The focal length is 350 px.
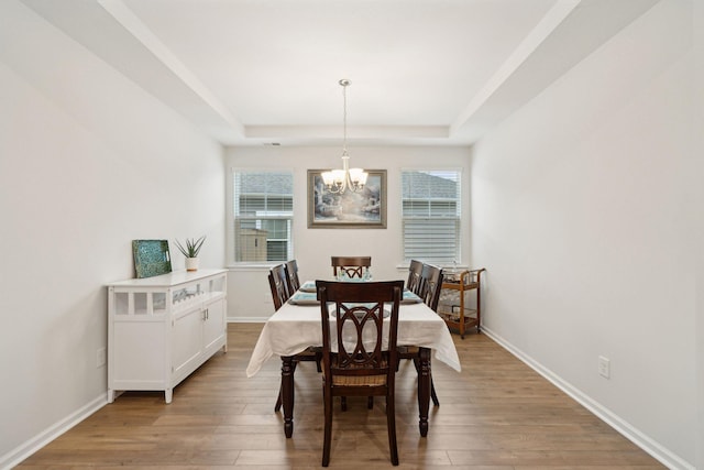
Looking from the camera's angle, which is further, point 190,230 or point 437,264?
point 437,264

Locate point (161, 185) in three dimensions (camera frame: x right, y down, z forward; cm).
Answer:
(-187, -48, 338)

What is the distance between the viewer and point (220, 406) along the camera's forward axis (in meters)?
2.54

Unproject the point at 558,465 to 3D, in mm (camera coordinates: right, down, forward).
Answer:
(1125, 1254, 1886)

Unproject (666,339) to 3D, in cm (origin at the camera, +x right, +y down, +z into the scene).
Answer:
(174, 58, 191)

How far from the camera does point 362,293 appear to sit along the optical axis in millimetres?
1850

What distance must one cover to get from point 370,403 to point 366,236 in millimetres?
2772

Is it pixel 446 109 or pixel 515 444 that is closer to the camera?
pixel 515 444

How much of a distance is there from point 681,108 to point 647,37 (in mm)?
510

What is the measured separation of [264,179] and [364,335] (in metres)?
3.51

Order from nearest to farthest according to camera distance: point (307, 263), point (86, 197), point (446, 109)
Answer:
point (86, 197) → point (446, 109) → point (307, 263)

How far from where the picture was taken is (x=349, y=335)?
82.9 inches

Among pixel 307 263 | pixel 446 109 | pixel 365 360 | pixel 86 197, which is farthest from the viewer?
pixel 307 263

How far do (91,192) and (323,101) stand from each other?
2.28 metres

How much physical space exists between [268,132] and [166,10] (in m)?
2.34

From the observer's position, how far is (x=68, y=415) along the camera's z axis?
7.38 ft

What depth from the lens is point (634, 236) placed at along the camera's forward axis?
2.11 m

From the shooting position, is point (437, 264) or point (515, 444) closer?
point (515, 444)

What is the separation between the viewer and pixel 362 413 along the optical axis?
2420 millimetres

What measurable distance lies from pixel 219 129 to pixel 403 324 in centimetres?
338

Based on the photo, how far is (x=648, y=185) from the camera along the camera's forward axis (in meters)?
2.01

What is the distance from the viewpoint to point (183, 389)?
9.26ft

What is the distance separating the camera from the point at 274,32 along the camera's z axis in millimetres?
2455
